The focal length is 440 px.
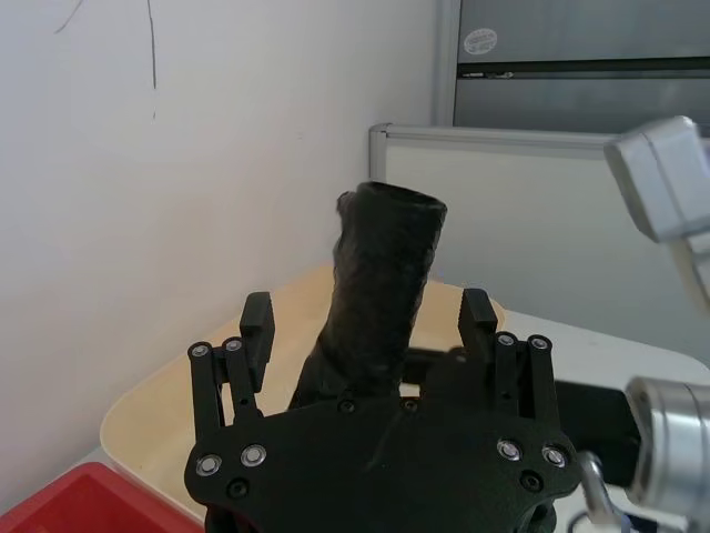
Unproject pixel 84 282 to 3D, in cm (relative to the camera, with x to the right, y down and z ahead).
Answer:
(-23.6, 1.3, 38.1)

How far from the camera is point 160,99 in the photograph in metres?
0.38

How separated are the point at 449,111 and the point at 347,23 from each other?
0.41 meters

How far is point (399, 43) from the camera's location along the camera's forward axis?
74.1cm

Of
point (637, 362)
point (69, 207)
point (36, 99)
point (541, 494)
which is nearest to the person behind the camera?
point (541, 494)

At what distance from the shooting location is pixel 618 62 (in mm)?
773

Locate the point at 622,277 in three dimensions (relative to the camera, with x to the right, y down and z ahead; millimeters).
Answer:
(410, 14, 660)

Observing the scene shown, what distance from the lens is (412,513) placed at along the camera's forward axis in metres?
0.09

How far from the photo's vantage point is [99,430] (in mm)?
423

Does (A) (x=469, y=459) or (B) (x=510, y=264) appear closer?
(A) (x=469, y=459)

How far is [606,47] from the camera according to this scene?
0.77 metres

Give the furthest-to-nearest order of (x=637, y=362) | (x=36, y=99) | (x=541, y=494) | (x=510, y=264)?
(x=510, y=264)
(x=637, y=362)
(x=36, y=99)
(x=541, y=494)

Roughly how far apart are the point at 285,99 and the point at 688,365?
63.1cm

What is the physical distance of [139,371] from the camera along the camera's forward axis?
456 millimetres

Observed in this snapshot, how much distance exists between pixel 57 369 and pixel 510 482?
1.338 feet

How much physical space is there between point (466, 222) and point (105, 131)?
0.55 m

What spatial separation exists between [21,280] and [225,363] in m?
0.28

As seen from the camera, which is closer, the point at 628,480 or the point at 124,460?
the point at 628,480

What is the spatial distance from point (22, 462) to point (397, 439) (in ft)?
1.34

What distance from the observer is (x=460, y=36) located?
0.87m

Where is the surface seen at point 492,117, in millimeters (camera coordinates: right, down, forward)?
(286, -312, 900)

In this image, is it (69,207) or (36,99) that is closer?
(36,99)

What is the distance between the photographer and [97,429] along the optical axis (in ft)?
1.38
